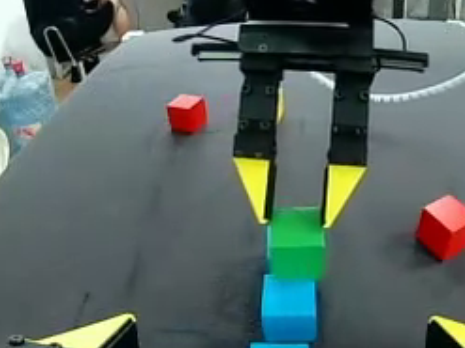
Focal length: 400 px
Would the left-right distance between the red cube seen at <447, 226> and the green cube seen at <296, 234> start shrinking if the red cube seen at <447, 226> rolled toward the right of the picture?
no

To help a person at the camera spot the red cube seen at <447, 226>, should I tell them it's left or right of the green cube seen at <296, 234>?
right

